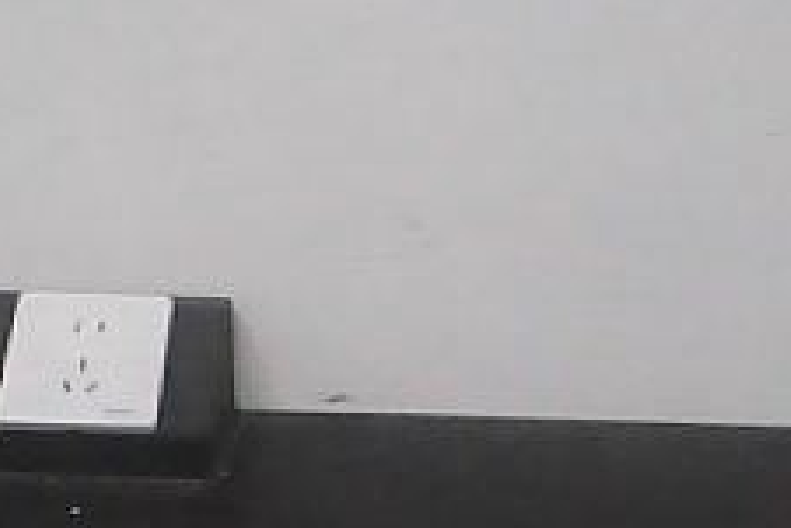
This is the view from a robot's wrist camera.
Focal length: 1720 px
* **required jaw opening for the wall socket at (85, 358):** 0.084 m
